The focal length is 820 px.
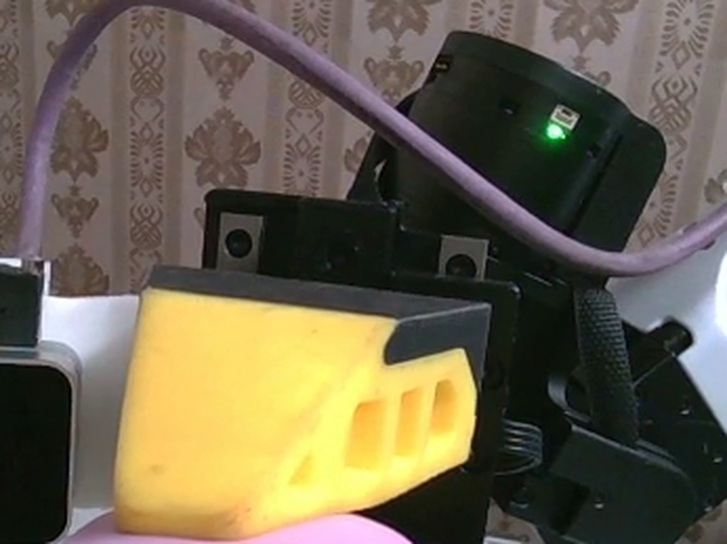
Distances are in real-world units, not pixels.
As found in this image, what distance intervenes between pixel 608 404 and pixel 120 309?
0.133 meters

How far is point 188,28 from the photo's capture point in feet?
2.267

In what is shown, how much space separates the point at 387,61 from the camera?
0.678 metres

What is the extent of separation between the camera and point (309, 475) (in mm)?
91

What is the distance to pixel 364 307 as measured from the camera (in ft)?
0.360

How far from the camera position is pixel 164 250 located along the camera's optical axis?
73.9cm

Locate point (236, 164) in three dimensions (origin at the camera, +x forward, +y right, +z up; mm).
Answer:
(711, -111, 92)

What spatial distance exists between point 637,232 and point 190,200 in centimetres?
37.5

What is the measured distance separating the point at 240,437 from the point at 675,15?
0.640 metres

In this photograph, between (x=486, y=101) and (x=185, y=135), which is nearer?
(x=486, y=101)

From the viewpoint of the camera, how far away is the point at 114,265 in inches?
29.51

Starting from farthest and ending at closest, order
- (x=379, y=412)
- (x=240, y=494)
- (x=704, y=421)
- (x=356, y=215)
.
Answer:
1. (x=704, y=421)
2. (x=356, y=215)
3. (x=379, y=412)
4. (x=240, y=494)

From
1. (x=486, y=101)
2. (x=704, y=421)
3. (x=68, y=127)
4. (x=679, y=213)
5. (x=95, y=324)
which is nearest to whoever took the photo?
(x=95, y=324)

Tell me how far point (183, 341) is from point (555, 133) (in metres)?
0.148

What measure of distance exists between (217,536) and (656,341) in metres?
0.200

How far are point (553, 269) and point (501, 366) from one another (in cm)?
8.6

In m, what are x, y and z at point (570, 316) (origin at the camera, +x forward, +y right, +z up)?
(0.238, 0.058, -0.013)

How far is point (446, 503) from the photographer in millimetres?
154

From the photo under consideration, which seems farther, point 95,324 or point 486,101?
point 486,101

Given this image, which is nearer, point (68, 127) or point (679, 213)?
point (679, 213)

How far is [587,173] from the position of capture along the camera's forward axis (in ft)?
0.749

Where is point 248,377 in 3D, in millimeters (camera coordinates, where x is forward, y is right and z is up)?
(95, -14, -12)

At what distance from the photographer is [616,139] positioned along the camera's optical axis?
0.231 m
